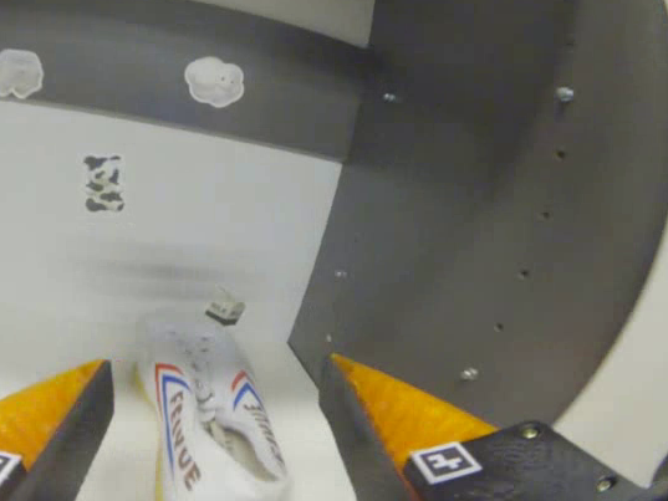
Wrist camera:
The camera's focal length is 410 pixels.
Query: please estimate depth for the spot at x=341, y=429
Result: 136mm
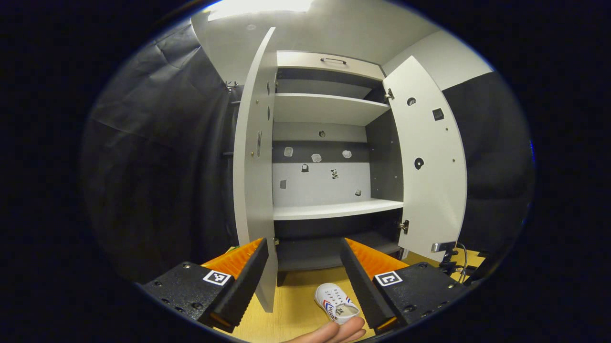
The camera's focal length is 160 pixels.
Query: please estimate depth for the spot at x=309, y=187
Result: 723mm
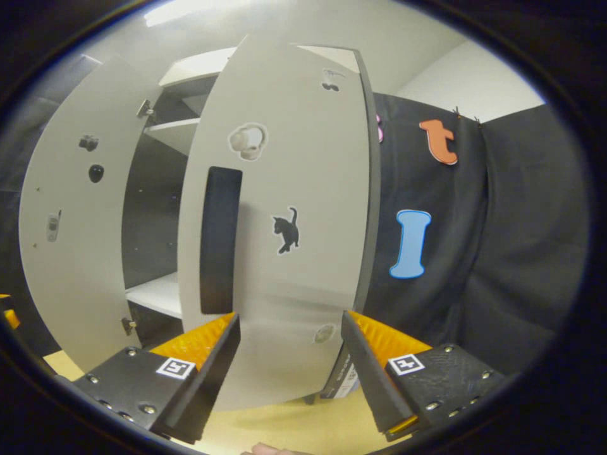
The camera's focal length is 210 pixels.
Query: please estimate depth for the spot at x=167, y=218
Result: 505mm
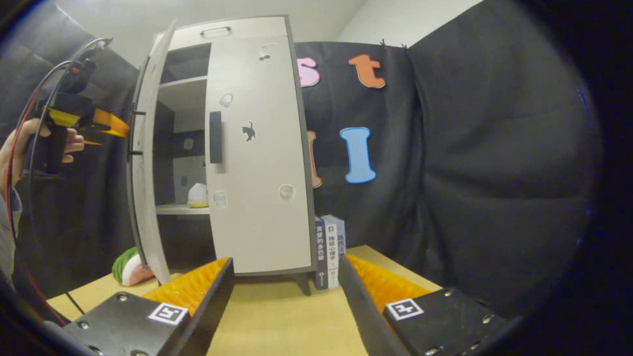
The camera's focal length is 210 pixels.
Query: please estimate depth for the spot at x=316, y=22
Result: 1735mm
